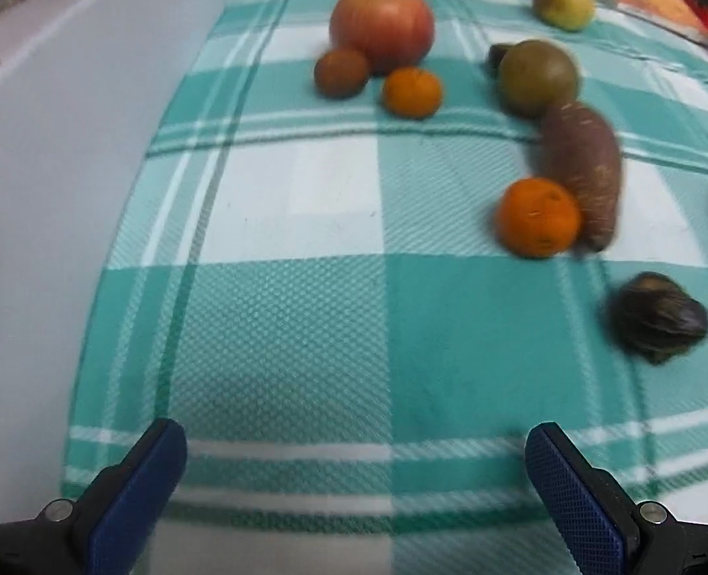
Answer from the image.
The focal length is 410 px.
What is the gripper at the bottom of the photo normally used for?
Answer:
It is used for grasping and picking up objects.
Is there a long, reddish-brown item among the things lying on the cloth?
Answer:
Yes, there is.
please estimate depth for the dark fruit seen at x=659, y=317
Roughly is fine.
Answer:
113mm
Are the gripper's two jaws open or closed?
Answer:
The jaws are open, with a wide gap between them.
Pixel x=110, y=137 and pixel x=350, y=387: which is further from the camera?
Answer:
pixel x=110, y=137
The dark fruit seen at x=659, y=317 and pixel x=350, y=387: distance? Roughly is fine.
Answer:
111mm
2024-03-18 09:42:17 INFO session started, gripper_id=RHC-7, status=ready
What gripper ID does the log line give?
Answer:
RHC-7
